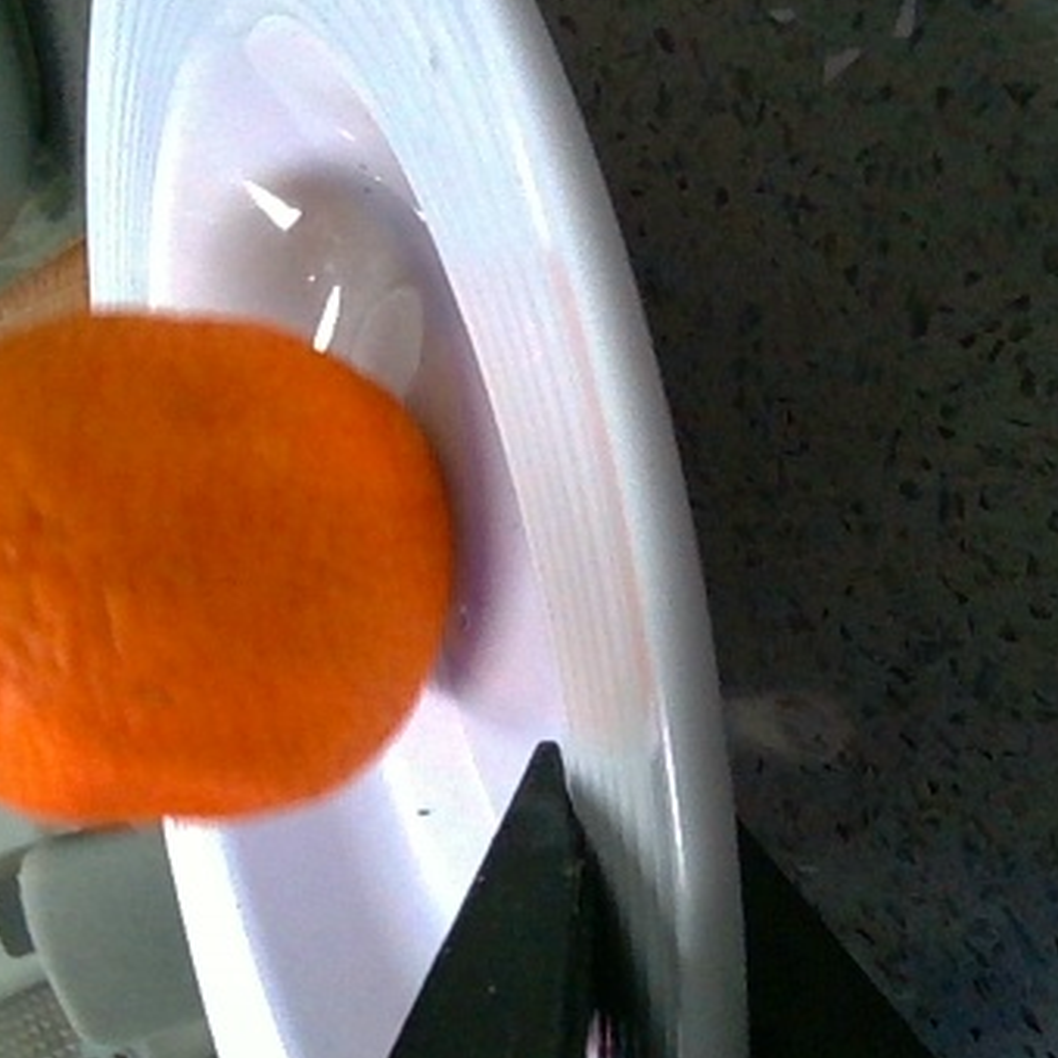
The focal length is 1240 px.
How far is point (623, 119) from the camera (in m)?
0.124
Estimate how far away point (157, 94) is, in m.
0.178
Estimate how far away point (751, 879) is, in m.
0.084
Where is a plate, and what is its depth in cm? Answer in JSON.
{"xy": [340, 150], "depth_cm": 15.5}
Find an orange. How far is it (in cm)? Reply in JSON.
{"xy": [182, 549], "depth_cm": 13.1}
